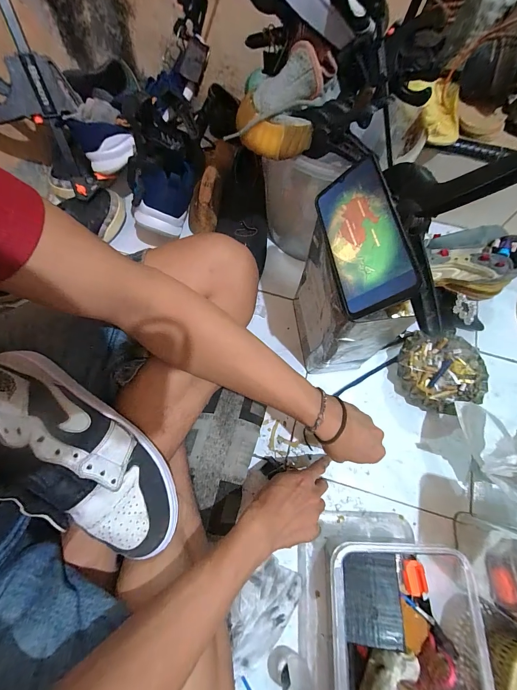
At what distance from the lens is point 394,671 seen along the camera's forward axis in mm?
328

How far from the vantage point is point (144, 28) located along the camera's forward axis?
621 mm

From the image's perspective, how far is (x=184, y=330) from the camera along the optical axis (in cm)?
29.0

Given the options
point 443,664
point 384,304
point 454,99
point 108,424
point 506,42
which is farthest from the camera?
point 454,99

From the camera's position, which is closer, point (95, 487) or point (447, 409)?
point (95, 487)

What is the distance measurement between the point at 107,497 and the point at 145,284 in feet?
0.730

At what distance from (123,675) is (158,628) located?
0.034 meters

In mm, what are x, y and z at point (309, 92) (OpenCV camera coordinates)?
(60, -295, 341)

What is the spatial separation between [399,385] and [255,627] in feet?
1.384

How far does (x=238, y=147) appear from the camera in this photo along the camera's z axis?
2.042ft

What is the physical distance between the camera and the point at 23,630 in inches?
10.86

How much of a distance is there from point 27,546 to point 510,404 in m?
0.733

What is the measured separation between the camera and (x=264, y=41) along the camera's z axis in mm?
473

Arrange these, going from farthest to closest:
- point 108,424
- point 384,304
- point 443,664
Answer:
point 443,664, point 108,424, point 384,304

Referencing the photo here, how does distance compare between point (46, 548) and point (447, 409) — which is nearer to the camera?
point (46, 548)

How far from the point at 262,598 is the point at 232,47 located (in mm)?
969

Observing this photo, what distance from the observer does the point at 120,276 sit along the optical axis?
9.94 inches

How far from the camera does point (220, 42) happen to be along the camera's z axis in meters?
0.586

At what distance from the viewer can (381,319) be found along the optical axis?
0.317m

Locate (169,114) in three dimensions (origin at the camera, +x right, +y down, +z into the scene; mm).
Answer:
(-155, -404, 514)

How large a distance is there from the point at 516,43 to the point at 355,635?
34.05 inches

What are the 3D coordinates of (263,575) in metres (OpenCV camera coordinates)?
(0.007, 0.315, 0.402)

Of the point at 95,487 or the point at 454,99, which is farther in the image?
the point at 454,99
